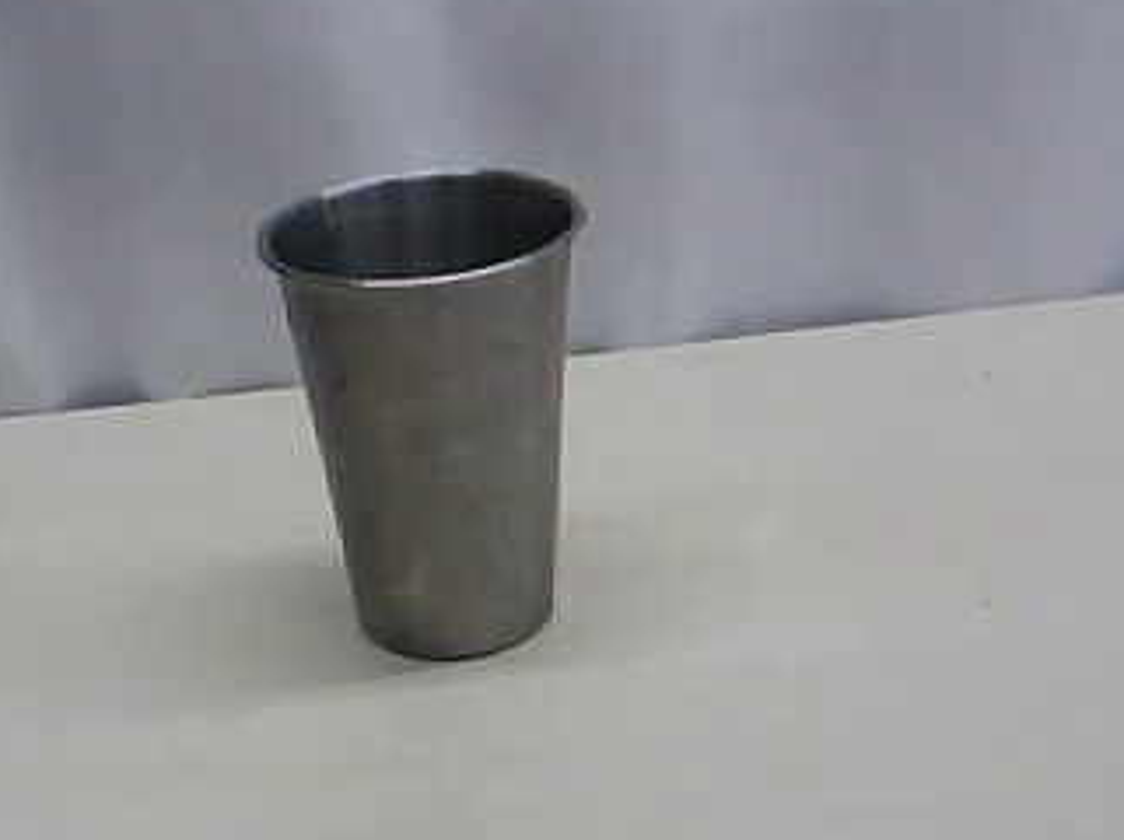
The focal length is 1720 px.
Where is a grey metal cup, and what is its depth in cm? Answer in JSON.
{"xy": [421, 411], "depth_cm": 45.0}
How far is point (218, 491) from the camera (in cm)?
61.7
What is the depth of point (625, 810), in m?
0.438
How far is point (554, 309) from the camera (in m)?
0.456
